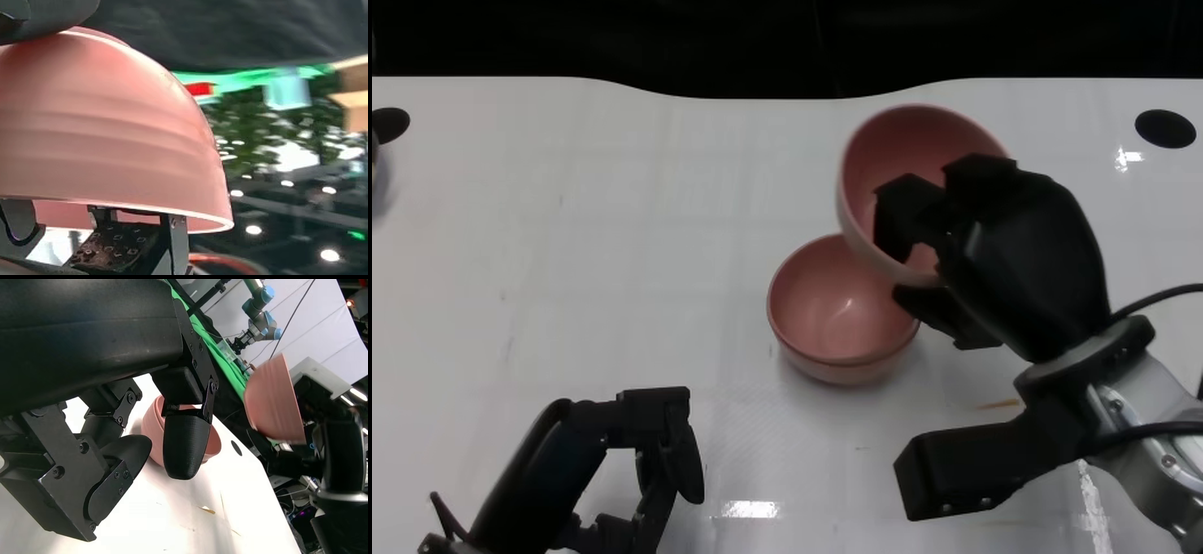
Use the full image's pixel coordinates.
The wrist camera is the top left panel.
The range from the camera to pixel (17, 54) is 11.6 centimeters.
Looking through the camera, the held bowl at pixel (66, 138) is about 10.7 centimeters away.
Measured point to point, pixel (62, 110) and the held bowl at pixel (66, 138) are 0.8 centimeters apart.
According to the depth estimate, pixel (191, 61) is 89.5 centimeters from the camera.
